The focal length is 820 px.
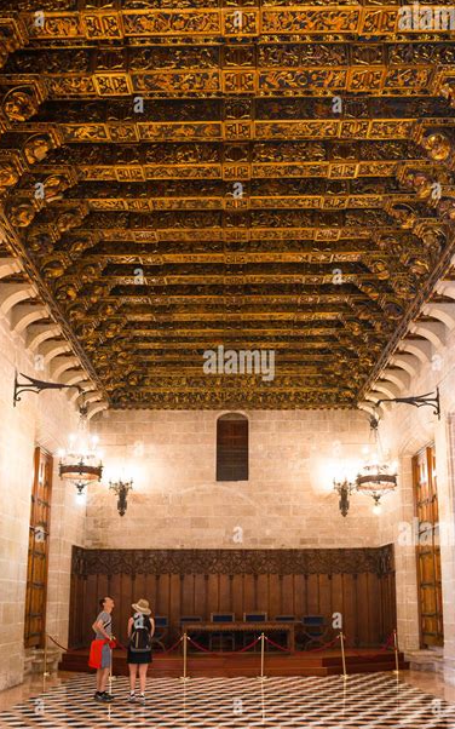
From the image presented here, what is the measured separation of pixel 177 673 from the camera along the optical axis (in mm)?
14254

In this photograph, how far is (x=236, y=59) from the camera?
7471 mm

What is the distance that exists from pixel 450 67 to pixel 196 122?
2.54 m

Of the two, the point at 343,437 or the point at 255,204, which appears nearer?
the point at 255,204

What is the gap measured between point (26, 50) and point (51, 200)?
239cm

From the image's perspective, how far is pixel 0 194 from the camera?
917 cm

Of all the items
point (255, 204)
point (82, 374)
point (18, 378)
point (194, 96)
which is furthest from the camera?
point (82, 374)

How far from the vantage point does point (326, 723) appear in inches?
344

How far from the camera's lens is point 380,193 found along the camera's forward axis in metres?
9.89

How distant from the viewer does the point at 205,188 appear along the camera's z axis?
10.0 m

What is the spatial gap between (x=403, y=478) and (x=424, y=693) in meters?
5.64

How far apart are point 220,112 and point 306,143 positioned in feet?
4.02

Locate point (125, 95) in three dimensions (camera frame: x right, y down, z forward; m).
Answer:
(-0.99, -2.59, 7.99)

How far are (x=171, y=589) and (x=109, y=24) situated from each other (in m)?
13.3

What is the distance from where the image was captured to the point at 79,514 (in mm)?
17875

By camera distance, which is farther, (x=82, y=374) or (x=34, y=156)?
(x=82, y=374)

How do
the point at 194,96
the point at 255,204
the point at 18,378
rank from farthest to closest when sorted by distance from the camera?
the point at 18,378
the point at 255,204
the point at 194,96

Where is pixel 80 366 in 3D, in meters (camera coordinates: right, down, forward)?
(-2.79, 0.04, 15.58)

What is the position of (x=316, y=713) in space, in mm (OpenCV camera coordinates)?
(1045, 4105, 9453)

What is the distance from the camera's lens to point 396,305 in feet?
41.5

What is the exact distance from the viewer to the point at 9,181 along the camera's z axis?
28.7 feet

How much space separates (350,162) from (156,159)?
214 centimetres

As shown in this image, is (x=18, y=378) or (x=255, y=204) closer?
(x=255, y=204)
